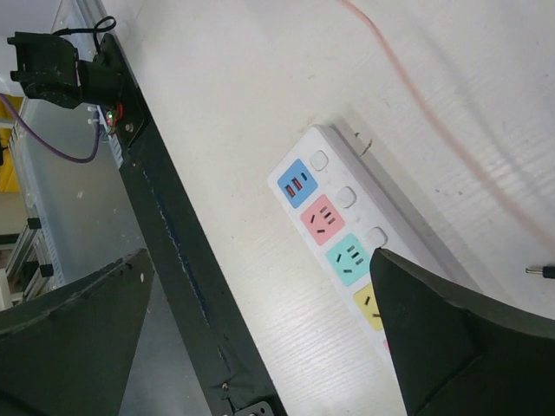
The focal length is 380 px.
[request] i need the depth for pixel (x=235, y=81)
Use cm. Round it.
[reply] 42 centimetres
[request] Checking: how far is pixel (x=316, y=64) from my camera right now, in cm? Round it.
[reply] 35 centimetres
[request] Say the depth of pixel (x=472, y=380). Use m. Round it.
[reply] 0.08 metres
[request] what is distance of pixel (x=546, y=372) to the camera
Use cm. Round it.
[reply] 6 centimetres
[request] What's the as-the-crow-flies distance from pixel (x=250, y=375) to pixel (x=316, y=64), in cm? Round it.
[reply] 34 centimetres
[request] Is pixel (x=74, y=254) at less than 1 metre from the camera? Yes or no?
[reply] yes
